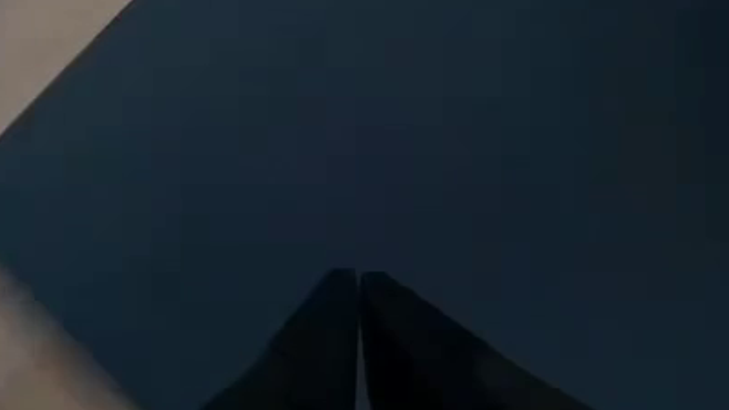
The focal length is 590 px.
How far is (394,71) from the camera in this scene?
17.7 centimetres

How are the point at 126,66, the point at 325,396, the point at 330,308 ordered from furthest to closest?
1. the point at 126,66
2. the point at 330,308
3. the point at 325,396

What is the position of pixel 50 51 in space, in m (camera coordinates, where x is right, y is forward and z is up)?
(-0.094, 0.166, 0.046)

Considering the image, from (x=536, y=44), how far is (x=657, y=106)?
4.0 centimetres

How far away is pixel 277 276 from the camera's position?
0.581 ft

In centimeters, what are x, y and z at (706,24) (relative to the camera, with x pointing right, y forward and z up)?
(10.0, 18.4, 5.3)

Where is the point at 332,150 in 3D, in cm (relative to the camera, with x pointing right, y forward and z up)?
(-1.0, 17.7, 1.6)

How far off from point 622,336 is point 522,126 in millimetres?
70

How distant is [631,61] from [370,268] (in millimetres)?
99

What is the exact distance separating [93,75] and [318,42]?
68 mm

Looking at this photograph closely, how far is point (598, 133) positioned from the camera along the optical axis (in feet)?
0.601

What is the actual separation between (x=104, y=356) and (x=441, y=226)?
110 mm

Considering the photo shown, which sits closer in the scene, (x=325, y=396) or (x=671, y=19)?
(x=325, y=396)

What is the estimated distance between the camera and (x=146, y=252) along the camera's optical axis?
6.82 inches

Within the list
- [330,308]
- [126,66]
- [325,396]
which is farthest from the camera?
[126,66]

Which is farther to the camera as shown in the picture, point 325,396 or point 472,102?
point 472,102

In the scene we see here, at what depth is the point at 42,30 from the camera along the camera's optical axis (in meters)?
0.166

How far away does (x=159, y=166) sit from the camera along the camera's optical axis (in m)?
0.173

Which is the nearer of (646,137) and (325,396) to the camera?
(325,396)

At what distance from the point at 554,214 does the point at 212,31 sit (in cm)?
11.6

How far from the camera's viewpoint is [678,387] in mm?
188

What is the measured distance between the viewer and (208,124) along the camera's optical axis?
17.3cm

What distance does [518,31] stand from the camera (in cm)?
18.0
